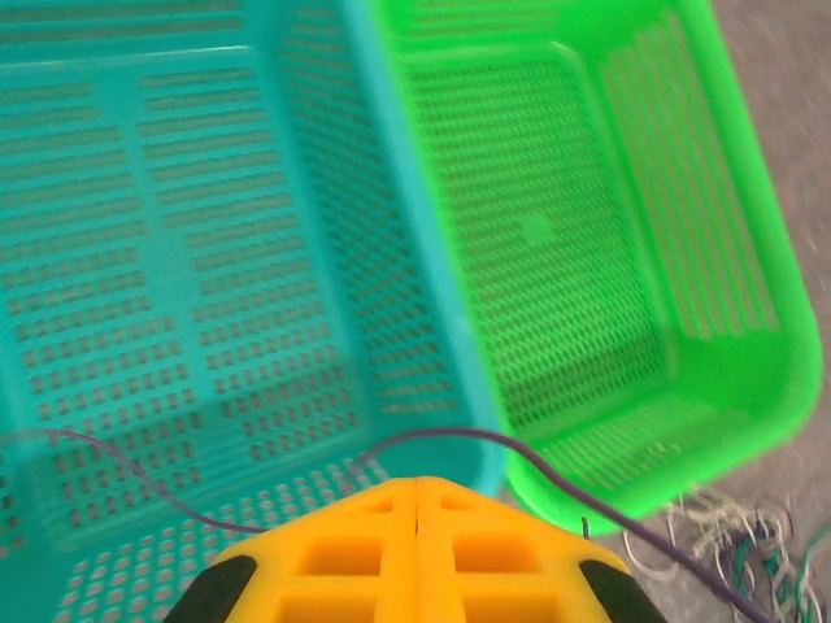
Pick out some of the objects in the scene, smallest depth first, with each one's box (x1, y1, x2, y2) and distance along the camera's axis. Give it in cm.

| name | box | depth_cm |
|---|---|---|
| teal plastic basket | [0, 0, 502, 623] | 31.8 |
| green plastic basket | [374, 0, 821, 517] | 42.0 |
| green string | [734, 537, 793, 606] | 43.7 |

